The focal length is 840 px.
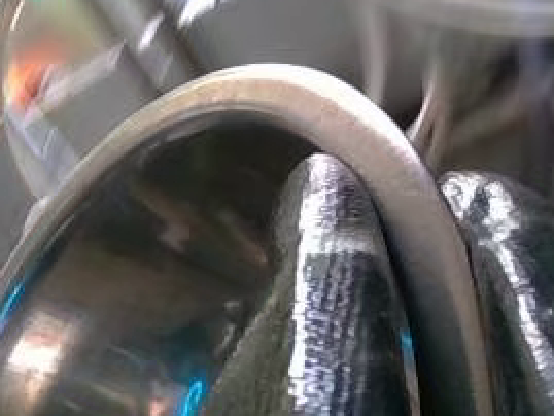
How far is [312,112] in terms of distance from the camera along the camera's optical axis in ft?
0.35

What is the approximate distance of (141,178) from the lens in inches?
5.71

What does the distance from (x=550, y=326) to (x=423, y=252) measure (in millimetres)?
17

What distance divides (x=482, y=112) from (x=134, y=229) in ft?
1.16

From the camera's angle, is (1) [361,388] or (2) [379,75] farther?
(2) [379,75]

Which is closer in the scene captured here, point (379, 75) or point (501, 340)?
point (501, 340)

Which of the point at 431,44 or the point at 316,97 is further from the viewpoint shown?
the point at 431,44

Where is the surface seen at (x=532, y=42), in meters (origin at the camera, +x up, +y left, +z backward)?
(0.092, -0.141, -0.439)

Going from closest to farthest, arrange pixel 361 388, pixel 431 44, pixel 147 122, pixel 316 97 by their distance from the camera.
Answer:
pixel 361 388
pixel 316 97
pixel 147 122
pixel 431 44

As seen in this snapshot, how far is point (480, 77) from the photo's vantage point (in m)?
0.48

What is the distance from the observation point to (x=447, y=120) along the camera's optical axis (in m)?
0.48

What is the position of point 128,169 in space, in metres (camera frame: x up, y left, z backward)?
(0.007, 0.026, -0.144)

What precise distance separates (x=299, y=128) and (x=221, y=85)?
2.3 cm

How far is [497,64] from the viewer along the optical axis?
0.48 metres

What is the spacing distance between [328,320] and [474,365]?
1.5 centimetres

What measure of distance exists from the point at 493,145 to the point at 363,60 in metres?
0.10

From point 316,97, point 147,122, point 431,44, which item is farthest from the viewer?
point 431,44

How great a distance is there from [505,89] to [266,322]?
0.43 meters

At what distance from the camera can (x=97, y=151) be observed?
5.86 inches

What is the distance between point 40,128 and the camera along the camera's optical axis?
554mm

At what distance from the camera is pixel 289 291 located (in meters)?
0.07

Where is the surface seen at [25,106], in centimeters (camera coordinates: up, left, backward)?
(6.9, 16.8, -54.8)

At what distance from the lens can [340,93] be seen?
10.6 cm
